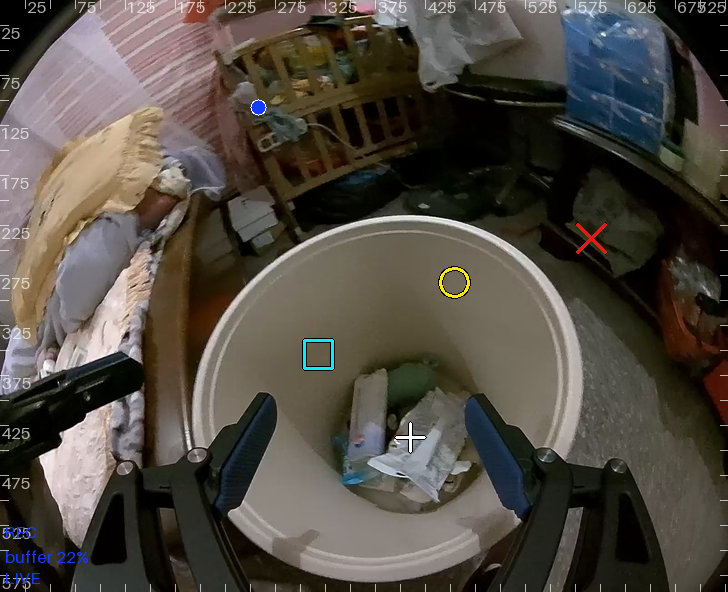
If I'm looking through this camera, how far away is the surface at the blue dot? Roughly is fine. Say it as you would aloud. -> Sixty-five centimetres
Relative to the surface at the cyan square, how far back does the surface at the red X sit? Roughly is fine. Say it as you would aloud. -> Twenty-five centimetres
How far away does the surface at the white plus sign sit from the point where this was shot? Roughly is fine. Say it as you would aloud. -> Twenty-nine centimetres
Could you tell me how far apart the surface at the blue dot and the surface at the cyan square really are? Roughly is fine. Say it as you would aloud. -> Eighty-five centimetres
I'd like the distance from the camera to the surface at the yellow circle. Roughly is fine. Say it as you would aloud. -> Twenty-five centimetres
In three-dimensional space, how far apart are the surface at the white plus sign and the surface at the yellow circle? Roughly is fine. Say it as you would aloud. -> Seventeen centimetres
